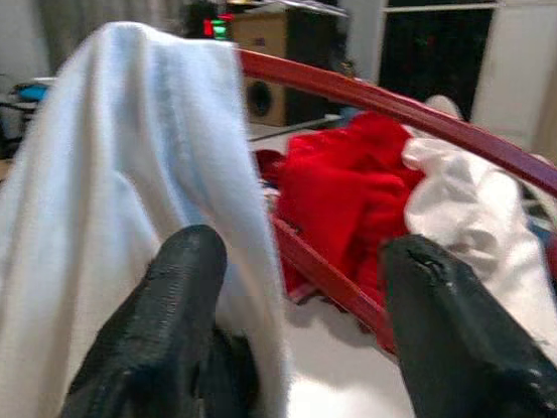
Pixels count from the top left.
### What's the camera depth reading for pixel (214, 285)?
8.4 cm

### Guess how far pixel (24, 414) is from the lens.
9.5 cm

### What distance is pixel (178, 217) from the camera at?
10.7 cm

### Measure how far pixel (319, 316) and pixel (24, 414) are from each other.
32.7 cm

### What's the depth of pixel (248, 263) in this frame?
10.7 cm

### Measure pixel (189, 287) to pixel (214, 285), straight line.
1.4 cm

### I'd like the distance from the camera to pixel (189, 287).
7.0 cm

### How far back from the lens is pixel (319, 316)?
40.1 cm

